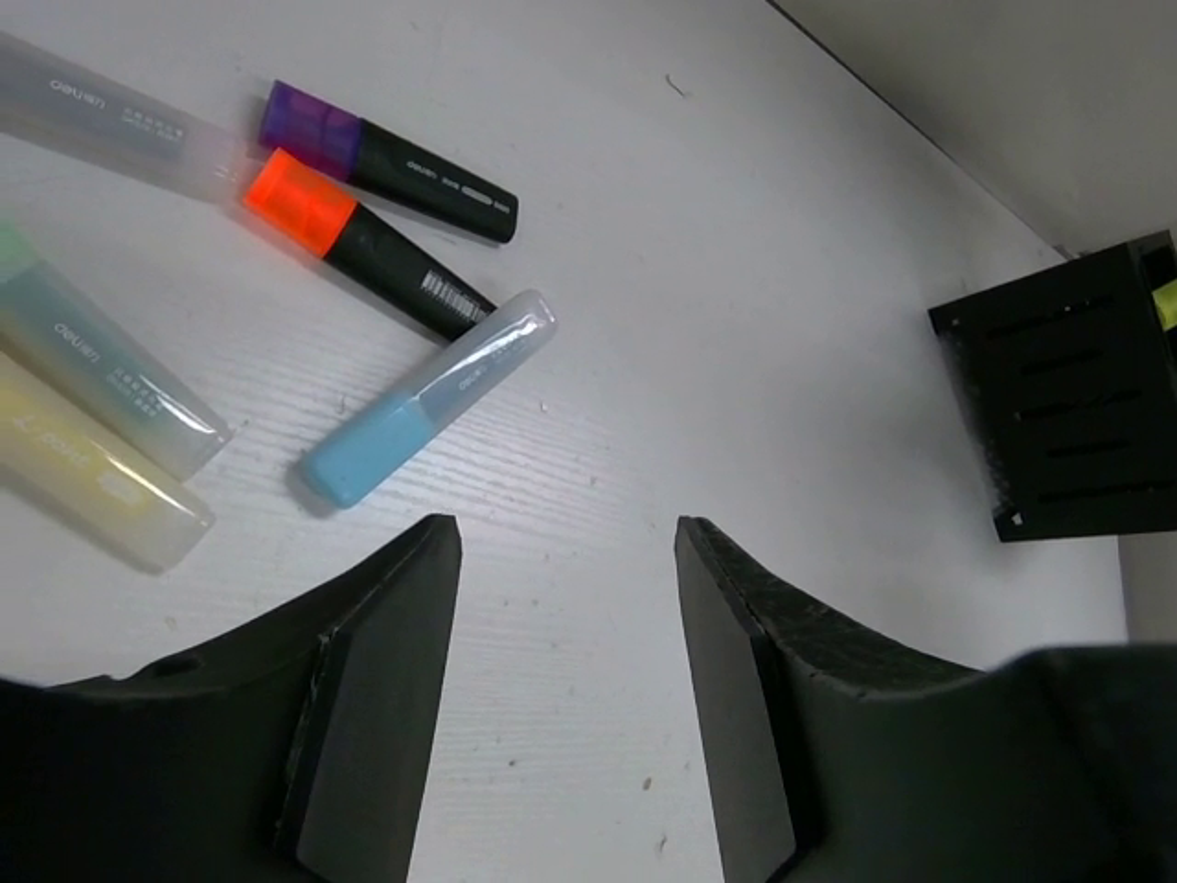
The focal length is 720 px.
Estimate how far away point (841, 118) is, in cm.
51.7
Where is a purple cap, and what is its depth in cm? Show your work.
Pixel: (308, 127)
Opposite edges: (298, 159), (324, 102)
Span in the image = sqrt((324 - 298)**2 + (159 - 102)**2) = 63 px
Physical span ~ 2.4 cm
Depth = focal length * physical span / span in the image = 720 * 2.4 / 63 = 27.4 cm
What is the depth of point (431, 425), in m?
0.265
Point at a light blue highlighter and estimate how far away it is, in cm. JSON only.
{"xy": [381, 440], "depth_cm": 25.3}
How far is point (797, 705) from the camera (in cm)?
6.4
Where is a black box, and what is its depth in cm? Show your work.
Pixel: (1060, 354)
Opposite edges: (1048, 271), (1130, 532)
Span in the image = sqrt((1130 - 1048)**2 + (532 - 271)**2) = 274 px
Physical span ~ 18.3 cm
Depth = focal length * physical span / span in the image = 720 * 18.3 / 274 = 48.1 cm
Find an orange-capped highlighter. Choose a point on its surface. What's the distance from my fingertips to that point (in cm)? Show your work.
Where the fingertips would meet: at (565, 530), depth ~ 14.9 cm
Orange-capped highlighter: at (304, 203), depth ~ 25.4 cm
Forward = object depth - fingertip depth = 25.4 - 14.9 = 10.5 cm
Right of the fingertips ~ -9.7 cm
Down from the fingertips ~ -10.5 cm
Straight-line distance = sqrt(forward**2 + right**2 + down**2) = sqrt(10.5**2 + (-9.7)**2 + (-10.5)**2) = 17.7 cm
